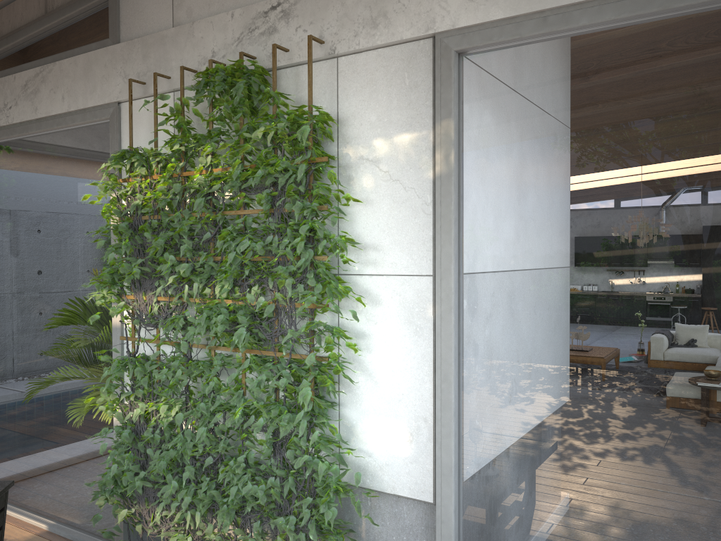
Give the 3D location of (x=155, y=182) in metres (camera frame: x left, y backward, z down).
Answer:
(1.06, -3.23, -0.46)

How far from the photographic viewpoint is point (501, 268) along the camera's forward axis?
7.93ft

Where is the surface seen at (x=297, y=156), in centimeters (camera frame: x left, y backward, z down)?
(28, -274, -50)

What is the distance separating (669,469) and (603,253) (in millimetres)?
763

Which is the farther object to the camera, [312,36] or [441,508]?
[312,36]

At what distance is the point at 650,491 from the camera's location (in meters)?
2.15

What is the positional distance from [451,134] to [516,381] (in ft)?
3.26

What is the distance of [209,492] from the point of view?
298 cm

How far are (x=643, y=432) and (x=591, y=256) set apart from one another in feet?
2.08

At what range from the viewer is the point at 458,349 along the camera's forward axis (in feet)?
8.25

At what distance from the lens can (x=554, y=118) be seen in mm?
2297

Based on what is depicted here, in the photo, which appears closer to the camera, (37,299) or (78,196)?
(78,196)

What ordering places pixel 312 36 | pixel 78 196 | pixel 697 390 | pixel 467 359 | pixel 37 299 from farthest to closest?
pixel 37 299, pixel 78 196, pixel 312 36, pixel 467 359, pixel 697 390

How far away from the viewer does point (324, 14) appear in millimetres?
2770

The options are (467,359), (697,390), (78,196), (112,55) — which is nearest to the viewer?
(697,390)

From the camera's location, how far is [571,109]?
7.43ft

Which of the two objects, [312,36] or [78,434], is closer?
[312,36]

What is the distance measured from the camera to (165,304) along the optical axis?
329 cm

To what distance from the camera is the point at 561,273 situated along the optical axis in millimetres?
2296

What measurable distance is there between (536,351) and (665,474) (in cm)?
59

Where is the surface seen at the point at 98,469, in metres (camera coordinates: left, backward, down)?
(1.59, -3.80, 1.21)

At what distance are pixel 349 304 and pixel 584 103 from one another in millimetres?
1254

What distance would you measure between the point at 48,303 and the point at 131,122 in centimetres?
147
